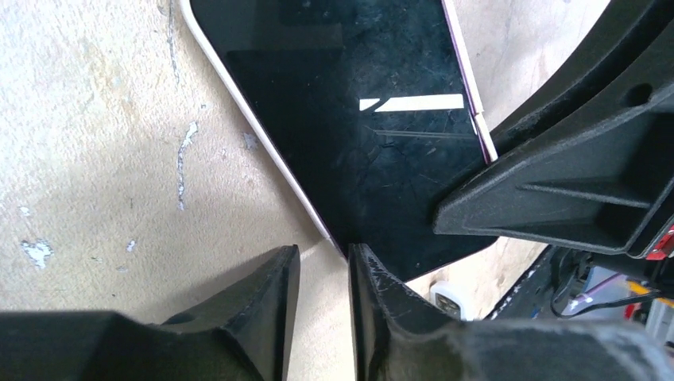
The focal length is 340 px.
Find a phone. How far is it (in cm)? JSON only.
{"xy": [345, 71], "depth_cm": 11.2}
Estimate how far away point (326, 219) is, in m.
0.14
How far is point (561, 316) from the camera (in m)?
0.43
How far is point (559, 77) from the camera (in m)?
0.14
